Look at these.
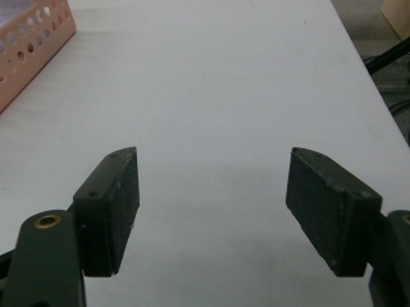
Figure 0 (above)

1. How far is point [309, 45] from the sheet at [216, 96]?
103mm
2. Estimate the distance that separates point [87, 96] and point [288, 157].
159mm
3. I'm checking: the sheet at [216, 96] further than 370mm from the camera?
no
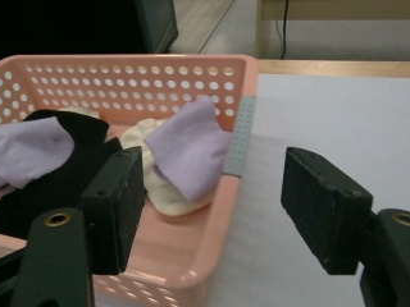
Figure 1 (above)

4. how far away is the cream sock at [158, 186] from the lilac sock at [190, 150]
44mm
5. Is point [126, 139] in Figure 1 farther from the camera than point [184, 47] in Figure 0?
yes
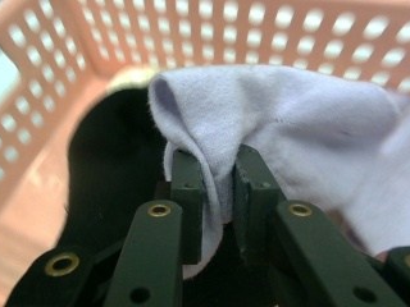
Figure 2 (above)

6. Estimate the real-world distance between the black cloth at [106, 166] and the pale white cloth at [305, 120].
105mm
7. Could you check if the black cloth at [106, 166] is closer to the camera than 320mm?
yes
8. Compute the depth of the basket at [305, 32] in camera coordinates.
154mm
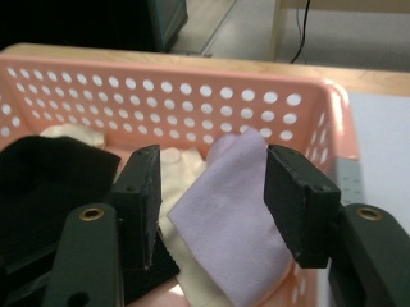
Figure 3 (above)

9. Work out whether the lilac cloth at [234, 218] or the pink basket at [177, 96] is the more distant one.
the pink basket
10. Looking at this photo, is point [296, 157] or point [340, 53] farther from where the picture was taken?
point [340, 53]
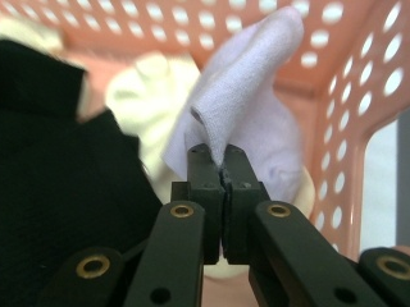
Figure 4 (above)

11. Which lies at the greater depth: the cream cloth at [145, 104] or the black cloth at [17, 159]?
the cream cloth
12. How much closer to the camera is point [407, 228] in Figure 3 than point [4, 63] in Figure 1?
109mm
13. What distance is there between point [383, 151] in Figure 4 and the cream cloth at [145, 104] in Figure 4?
141mm
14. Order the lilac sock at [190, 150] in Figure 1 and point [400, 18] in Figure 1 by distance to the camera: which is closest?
the lilac sock at [190, 150] in Figure 1
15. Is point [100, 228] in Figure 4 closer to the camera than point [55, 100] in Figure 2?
yes
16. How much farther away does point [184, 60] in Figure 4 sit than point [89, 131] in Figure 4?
28mm
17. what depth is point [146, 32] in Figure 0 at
291mm
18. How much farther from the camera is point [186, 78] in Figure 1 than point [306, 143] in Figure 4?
116mm
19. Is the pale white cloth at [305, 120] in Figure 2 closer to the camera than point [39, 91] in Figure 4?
yes
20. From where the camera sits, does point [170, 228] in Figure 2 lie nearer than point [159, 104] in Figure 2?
yes
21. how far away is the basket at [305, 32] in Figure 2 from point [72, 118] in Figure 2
173mm
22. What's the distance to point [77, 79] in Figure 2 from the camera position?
214mm
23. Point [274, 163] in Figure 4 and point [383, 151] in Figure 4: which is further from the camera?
point [383, 151] in Figure 4
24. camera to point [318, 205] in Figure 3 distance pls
72mm
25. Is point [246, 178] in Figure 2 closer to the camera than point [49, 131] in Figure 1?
yes
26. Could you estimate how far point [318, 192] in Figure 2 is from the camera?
114mm
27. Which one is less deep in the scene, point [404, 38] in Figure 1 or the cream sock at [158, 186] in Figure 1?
the cream sock at [158, 186] in Figure 1
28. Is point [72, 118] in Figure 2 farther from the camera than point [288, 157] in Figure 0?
yes
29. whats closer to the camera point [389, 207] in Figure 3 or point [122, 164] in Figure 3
point [389, 207] in Figure 3
